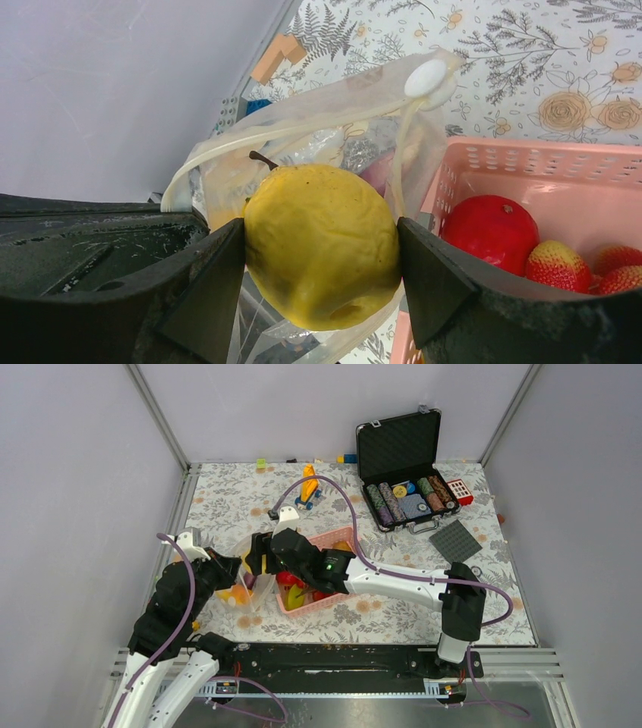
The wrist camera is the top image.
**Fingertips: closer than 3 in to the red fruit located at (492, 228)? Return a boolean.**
false

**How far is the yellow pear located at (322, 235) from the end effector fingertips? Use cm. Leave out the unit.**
3.3

